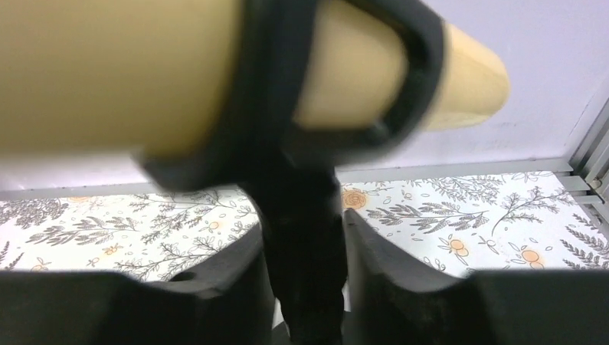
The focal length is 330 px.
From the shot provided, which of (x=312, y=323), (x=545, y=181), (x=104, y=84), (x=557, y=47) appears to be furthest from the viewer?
(x=545, y=181)

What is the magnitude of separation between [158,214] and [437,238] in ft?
0.884

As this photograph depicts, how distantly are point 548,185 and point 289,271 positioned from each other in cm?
33.4

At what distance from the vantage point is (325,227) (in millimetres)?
92

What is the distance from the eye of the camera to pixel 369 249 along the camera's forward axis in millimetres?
97

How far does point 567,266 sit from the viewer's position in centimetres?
25.5

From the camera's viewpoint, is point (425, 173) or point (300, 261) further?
point (425, 173)

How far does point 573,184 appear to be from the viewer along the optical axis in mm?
337

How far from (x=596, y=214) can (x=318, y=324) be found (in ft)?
1.105

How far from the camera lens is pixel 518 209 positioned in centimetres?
30.2

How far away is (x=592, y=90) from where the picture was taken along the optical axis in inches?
12.37

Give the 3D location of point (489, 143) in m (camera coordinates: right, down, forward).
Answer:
(0.204, -0.032, 0.358)

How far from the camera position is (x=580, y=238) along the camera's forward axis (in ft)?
0.896

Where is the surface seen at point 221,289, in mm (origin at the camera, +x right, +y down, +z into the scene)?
(-18, 25, 70)

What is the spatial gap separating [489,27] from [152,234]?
13.95 inches

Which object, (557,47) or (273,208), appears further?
(557,47)

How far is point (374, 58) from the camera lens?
0.064 metres

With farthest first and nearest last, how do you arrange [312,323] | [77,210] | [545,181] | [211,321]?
[77,210], [545,181], [312,323], [211,321]

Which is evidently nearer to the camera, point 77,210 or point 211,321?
point 211,321

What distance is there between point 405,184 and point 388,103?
0.283 m

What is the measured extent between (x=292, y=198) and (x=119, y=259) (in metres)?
0.283

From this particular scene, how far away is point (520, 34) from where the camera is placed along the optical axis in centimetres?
27.9

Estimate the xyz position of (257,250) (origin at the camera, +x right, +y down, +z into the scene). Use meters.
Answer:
(-0.013, 0.022, 0.096)
